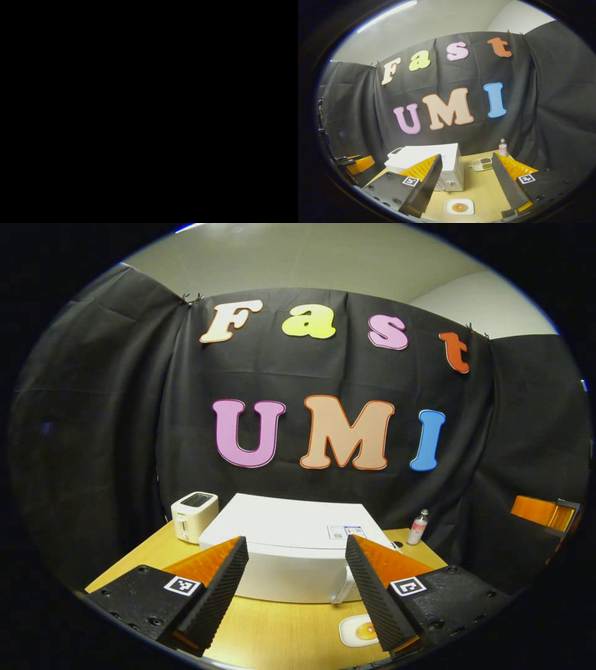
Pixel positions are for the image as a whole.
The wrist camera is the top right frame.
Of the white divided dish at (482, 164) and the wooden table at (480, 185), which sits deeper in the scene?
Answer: The white divided dish
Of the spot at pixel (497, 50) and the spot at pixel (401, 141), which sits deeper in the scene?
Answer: The spot at pixel (401, 141)
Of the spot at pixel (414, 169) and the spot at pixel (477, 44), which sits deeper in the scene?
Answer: The spot at pixel (477, 44)
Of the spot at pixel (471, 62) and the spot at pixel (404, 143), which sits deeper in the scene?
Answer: The spot at pixel (404, 143)
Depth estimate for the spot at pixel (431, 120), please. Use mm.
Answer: 826 mm
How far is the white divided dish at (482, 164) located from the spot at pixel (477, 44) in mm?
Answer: 1160 mm
